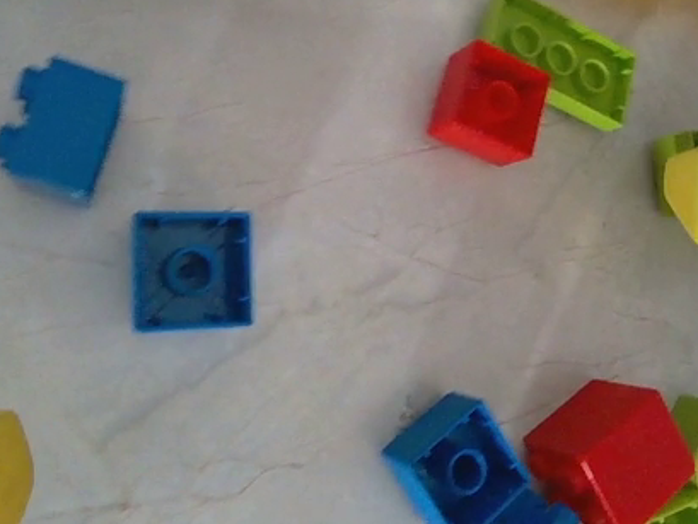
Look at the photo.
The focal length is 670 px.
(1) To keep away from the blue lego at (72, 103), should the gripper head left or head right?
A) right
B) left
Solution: A
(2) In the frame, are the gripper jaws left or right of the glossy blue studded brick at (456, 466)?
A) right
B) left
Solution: B
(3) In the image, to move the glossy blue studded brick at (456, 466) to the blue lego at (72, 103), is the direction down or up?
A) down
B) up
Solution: B
